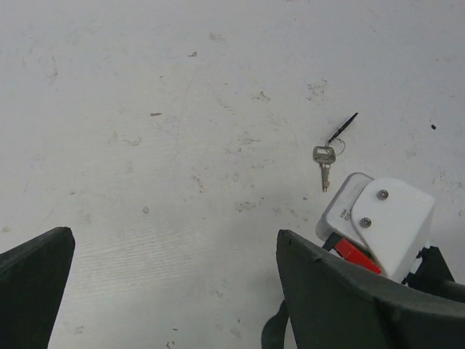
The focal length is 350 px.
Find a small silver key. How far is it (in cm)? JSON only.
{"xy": [322, 153], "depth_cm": 38.1}
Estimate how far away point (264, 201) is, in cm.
36.0
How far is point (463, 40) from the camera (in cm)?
44.4
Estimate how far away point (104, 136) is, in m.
0.372
